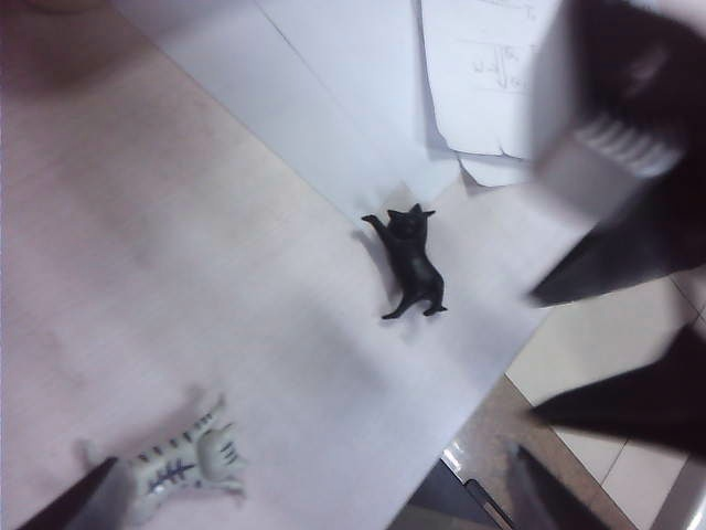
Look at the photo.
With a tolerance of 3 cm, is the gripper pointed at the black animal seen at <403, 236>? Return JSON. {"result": false}
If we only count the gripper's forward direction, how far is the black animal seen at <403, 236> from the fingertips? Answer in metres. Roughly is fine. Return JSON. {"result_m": 0.16}
